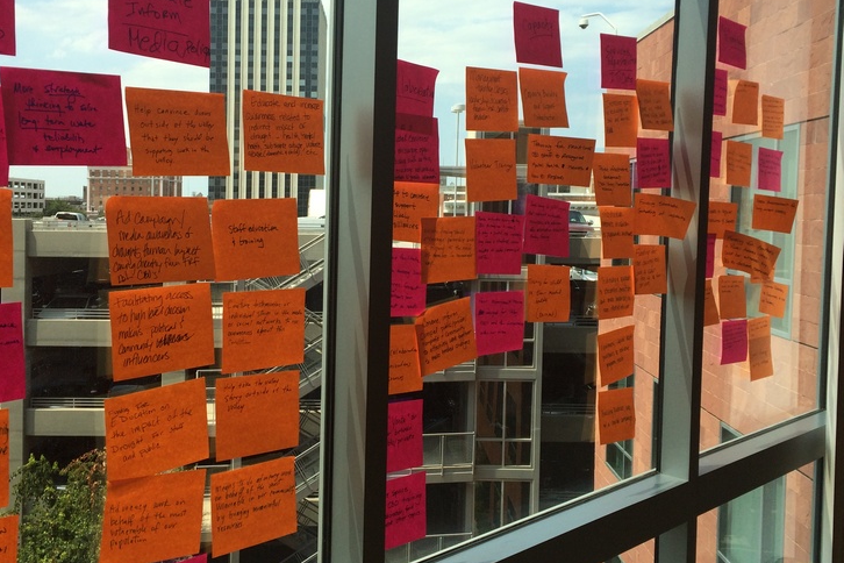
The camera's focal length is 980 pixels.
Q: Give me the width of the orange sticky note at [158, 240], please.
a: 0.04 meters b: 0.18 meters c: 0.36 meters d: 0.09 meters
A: b
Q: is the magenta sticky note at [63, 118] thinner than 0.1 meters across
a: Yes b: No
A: b
